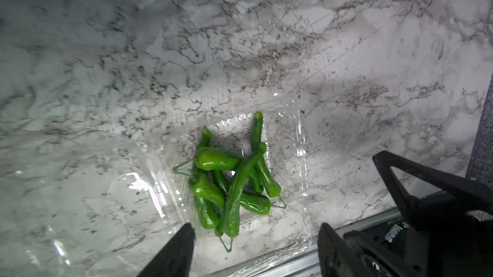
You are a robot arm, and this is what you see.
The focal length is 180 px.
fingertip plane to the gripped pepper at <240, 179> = 3.2 inches
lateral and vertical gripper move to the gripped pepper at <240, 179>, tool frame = 0.4 inches left; 1.5 inches down
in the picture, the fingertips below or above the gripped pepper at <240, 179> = below
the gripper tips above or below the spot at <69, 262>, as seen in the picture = above
